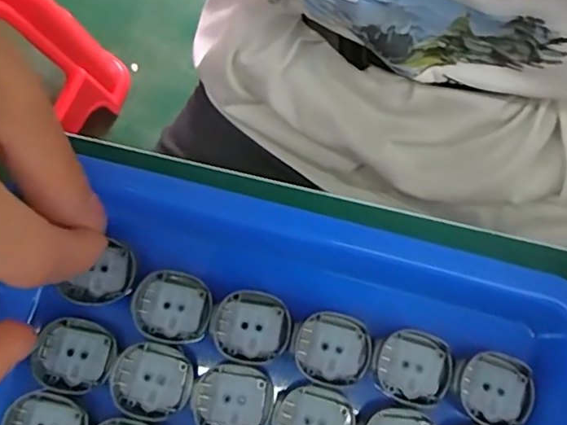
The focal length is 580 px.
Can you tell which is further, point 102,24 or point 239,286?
point 102,24

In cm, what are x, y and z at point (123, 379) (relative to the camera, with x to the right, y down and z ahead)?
(-5.8, 6.0, 21.6)

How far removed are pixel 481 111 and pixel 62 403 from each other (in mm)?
251

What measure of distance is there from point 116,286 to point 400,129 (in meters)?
0.188

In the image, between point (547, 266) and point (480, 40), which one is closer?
point (547, 266)

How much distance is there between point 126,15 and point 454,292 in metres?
0.906

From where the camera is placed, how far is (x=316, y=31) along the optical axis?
35.3 centimetres

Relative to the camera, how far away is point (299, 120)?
35.4cm

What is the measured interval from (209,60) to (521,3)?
21.0 cm

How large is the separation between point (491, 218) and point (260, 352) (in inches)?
7.97

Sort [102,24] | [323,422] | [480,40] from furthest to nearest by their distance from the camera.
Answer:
[102,24] → [480,40] → [323,422]

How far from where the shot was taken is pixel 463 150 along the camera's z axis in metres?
0.341

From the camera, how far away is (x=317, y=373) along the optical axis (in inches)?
8.55

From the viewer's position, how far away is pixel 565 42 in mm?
254

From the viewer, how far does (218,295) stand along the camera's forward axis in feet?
0.729

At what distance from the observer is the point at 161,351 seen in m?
0.218

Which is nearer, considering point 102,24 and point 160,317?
point 160,317

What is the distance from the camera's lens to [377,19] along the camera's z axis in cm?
27.4

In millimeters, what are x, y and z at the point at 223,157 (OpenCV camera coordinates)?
(-43, -40, 421)

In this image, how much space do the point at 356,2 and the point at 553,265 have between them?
0.472 ft

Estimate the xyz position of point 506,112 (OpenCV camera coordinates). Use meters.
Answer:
(0.124, -0.056, 0.319)

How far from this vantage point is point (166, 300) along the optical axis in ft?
0.728

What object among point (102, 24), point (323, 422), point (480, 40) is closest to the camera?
point (323, 422)
